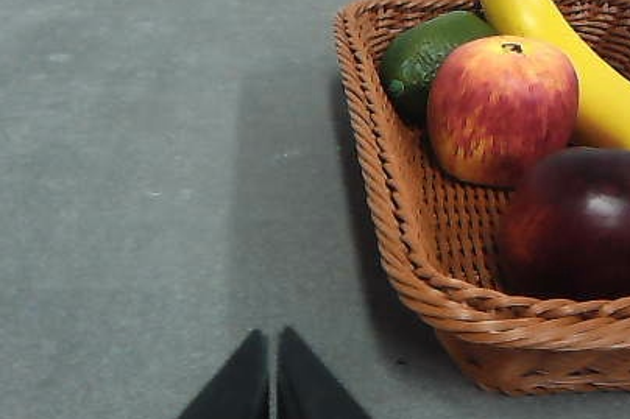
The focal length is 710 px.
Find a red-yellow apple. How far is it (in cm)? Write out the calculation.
Location: (502, 97)
Edges: (491, 184), (512, 36)
Size in the image = √((512 - 491)² + (184 - 36)²) = 149 px
True size ≈ 7.1 cm
Depth = focal length · true size / size in the image = 710 · 7.1 / 149 = 33.8 cm
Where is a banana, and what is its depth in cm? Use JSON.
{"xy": [621, 116], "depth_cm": 34.2}
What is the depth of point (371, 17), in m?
0.442
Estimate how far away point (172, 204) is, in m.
0.365
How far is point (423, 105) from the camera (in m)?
0.388
